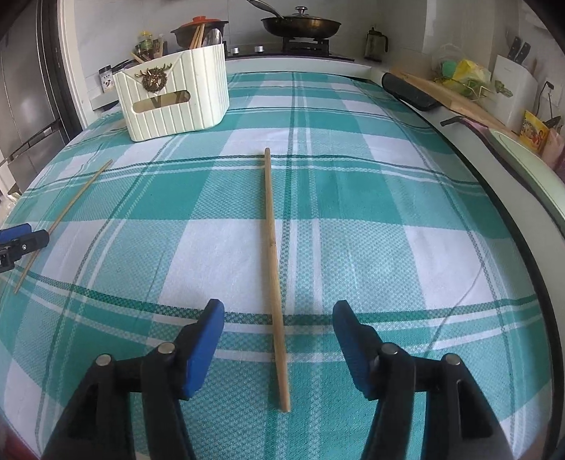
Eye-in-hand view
Is point (315,407) out past 0.068 metres from the camera?
Answer: Yes
camera to point (344,273) distance pls
Answer: 0.145 metres
What distance is point (355,54) from the camera at?
Answer: 0.903 metres
